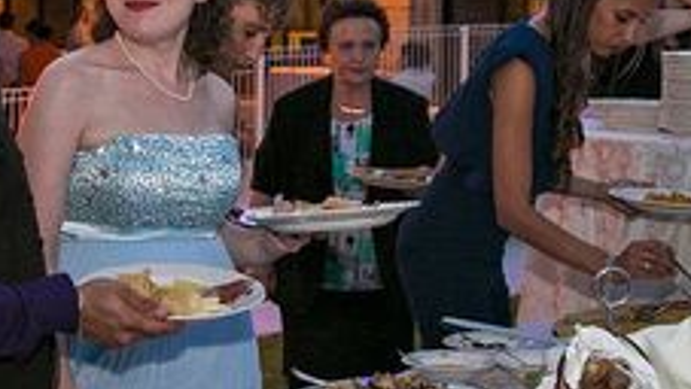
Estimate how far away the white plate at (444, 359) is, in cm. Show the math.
Edge pixels: (404, 360), (494, 360)
Actual span ≈ 17.2 cm
Span in the image = 494 − 404 = 90 px
Focal length ≈ 1780 px
Distance = focal length × actual span ÷ span in the image = 1780 × 17.2 ÷ 90 = 340.2 cm
